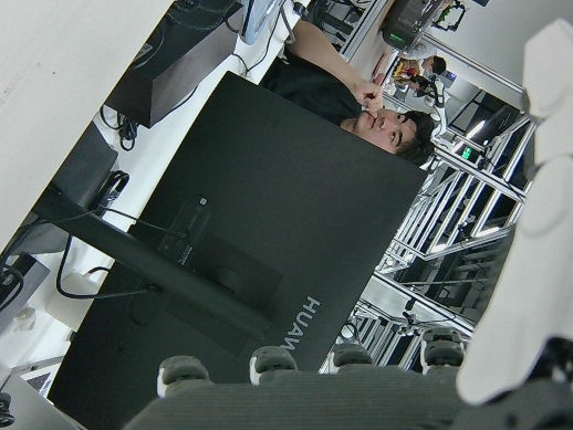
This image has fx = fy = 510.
Guess how far the person at pixel (364, 94) is from the lens. Use millimeters. Write skip for anything that's not in the picture.
Roughly 1513 millimeters.

